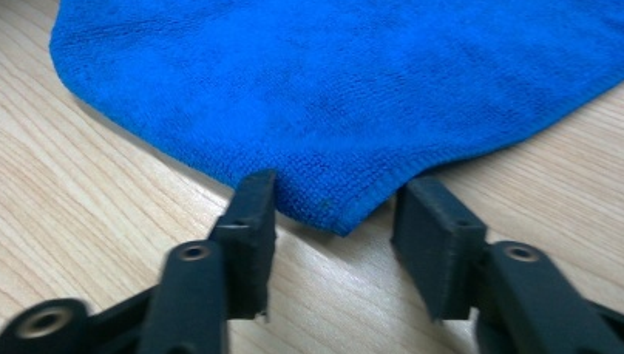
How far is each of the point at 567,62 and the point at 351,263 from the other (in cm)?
11.4

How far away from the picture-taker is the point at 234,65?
146mm

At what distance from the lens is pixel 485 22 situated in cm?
14.0

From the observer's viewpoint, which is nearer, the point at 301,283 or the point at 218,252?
the point at 218,252

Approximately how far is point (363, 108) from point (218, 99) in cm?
5.8

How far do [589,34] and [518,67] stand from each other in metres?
0.05

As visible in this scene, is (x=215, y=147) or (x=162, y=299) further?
(x=215, y=147)

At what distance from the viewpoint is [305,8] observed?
0.17 m

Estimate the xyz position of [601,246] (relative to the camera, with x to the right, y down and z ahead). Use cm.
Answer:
(8.7, 2.1, 10.1)

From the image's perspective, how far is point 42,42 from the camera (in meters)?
0.19

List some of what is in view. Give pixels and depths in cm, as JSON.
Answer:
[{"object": "cloth", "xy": [345, 90], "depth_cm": 12.4}]

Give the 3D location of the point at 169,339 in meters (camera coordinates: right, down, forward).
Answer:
(-0.019, 0.022, 0.045)

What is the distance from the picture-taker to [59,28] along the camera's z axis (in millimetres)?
165

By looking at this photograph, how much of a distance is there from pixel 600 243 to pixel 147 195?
0.15 meters

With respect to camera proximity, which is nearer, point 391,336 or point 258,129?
point 391,336

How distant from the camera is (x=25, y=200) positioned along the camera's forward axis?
13.7 cm

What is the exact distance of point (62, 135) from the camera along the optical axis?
0.15m

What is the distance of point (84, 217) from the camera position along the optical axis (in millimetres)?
130
